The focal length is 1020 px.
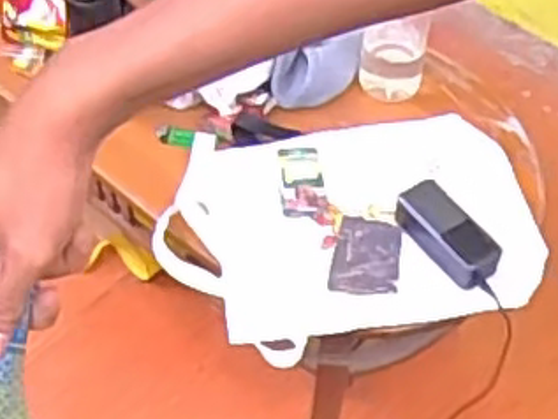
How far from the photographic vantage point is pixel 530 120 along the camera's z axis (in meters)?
2.189

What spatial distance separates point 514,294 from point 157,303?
807 mm

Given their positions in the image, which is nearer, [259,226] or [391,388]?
[259,226]

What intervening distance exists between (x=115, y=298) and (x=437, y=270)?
2.532ft

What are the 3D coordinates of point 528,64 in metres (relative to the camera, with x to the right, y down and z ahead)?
(0.507, -0.299, 2.160)

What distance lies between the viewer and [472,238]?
49.41 inches

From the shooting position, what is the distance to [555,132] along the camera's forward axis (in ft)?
7.201

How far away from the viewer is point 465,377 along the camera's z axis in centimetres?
170.3

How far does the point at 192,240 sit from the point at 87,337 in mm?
621

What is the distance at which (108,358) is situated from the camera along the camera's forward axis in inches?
71.01

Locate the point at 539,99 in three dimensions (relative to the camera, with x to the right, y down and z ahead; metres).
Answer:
(0.531, -0.229, 2.179)

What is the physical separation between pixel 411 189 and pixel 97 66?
851mm

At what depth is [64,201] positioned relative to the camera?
476 mm

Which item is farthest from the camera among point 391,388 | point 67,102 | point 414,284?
point 391,388

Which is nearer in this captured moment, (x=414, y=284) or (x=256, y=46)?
(x=256, y=46)

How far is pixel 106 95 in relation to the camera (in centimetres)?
46.1

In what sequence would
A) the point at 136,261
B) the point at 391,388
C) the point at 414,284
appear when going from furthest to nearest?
the point at 136,261
the point at 391,388
the point at 414,284

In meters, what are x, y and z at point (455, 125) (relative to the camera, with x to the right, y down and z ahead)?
(0.228, -0.111, 1.377)

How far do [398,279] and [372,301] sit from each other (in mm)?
44

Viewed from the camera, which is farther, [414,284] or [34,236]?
[414,284]

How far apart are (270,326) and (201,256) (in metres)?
0.128

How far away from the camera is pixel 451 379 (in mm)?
1697

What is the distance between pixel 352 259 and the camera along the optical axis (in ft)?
4.164
